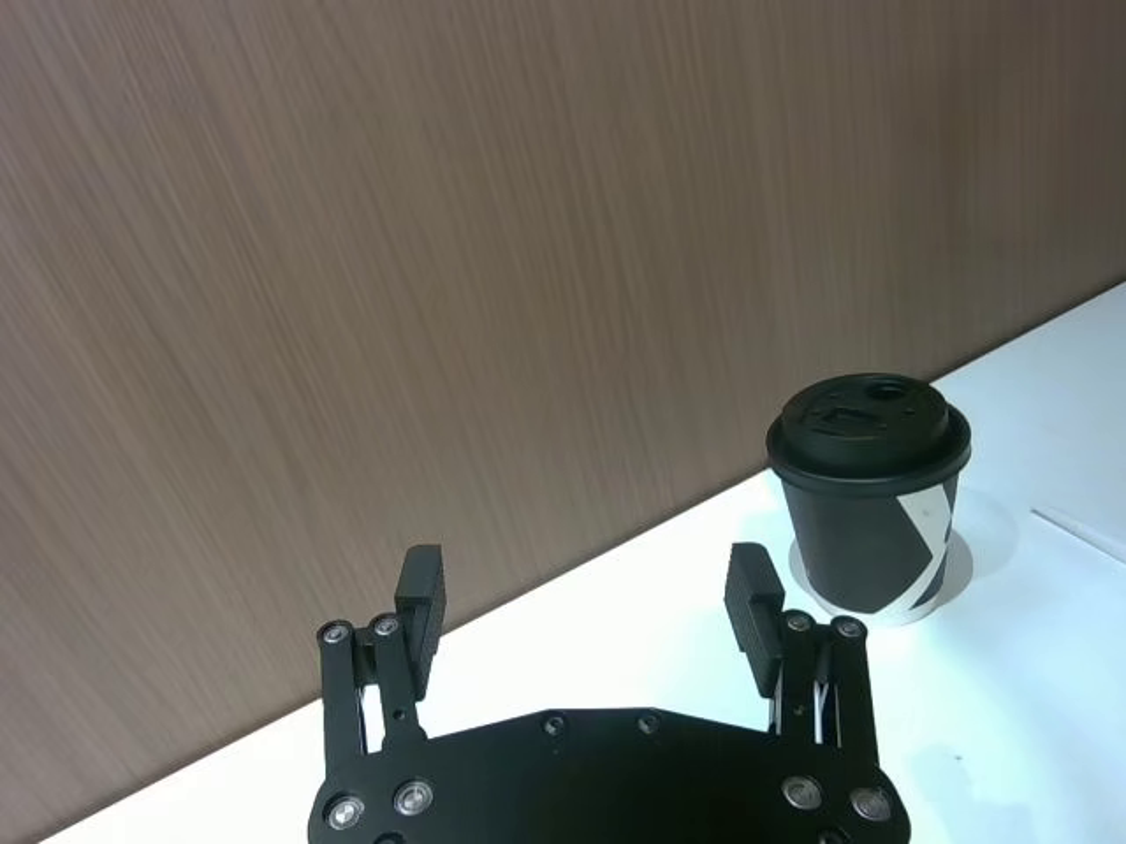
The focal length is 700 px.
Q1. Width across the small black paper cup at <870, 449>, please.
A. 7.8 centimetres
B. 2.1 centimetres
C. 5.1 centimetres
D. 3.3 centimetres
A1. A.

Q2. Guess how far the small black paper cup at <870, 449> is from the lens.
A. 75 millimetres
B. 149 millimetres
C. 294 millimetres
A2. C.

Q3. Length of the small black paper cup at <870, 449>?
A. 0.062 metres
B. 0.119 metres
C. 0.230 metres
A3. B.

